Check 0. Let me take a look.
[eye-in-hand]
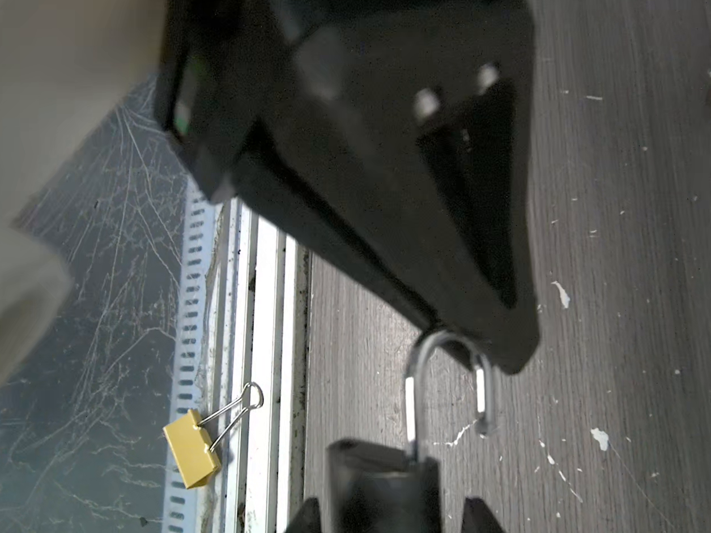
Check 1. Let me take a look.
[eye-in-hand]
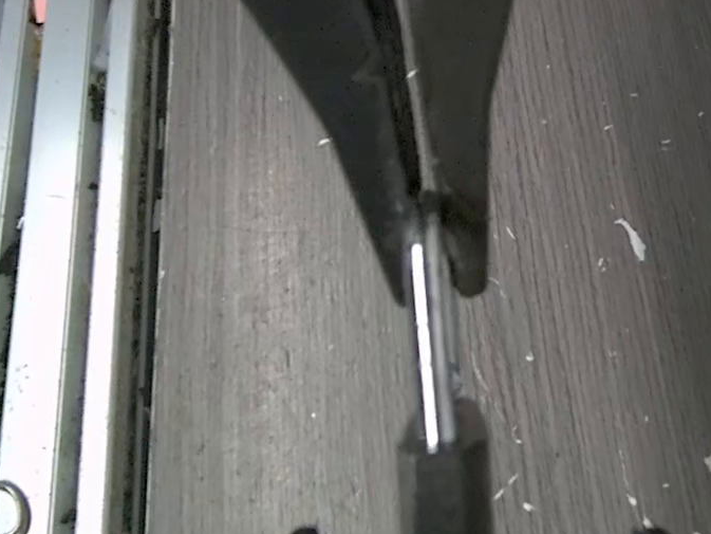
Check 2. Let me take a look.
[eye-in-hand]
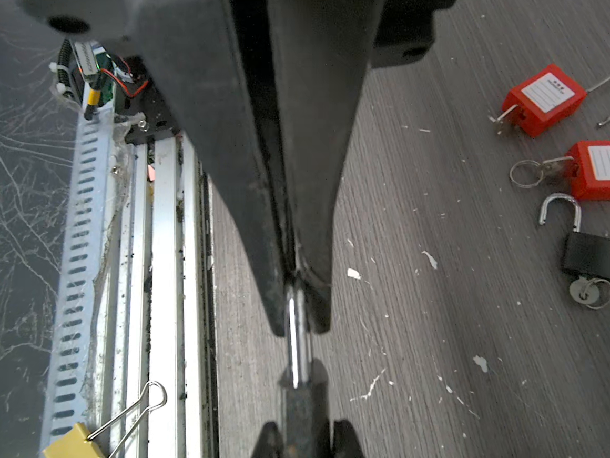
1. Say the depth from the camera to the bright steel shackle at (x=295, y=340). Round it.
9 cm
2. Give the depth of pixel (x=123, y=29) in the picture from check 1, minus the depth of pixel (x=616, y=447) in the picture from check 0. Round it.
14 cm
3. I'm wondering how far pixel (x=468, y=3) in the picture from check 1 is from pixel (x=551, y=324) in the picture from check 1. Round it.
18 cm
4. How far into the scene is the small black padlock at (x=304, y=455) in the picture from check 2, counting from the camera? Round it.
8 cm
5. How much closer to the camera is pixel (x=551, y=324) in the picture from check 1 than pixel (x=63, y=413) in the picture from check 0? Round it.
17 cm
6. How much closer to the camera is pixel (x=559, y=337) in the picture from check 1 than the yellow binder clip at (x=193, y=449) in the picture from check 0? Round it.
5 cm
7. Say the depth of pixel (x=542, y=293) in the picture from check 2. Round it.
25 cm
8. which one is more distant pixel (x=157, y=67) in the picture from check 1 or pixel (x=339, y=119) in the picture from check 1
pixel (x=157, y=67) in the picture from check 1
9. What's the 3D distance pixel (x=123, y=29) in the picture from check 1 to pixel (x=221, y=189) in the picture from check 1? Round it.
9 cm
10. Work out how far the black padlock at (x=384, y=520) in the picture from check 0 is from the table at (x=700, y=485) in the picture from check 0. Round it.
19 cm
